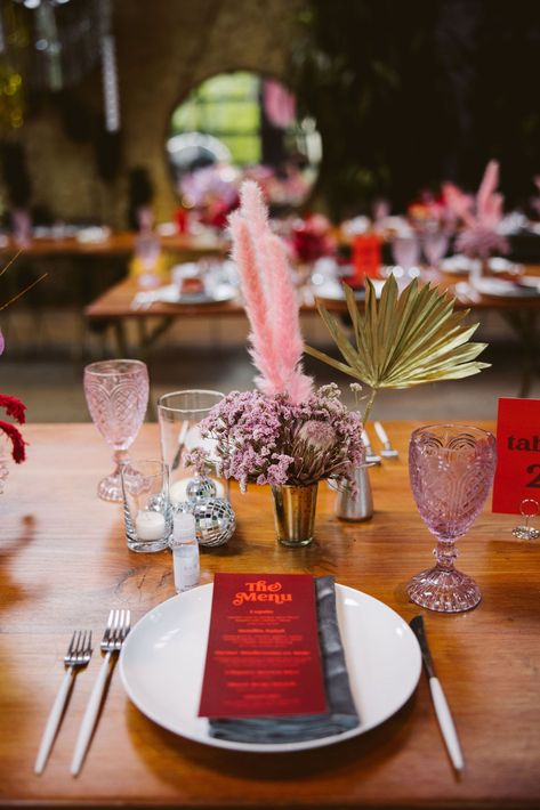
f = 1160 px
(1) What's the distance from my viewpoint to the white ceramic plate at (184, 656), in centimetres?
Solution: Around 104.2 cm.
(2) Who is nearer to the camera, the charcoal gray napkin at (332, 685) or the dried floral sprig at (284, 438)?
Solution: The charcoal gray napkin.
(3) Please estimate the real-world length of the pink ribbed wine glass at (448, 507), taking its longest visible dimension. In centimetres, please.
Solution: Around 18.3 cm.
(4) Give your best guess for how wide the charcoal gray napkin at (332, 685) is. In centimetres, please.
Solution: Around 11.6 cm.
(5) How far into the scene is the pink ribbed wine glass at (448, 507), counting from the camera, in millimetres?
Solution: Around 1128 mm.
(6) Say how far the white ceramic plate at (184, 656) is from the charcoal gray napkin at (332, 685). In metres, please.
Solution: Around 0.142 m.
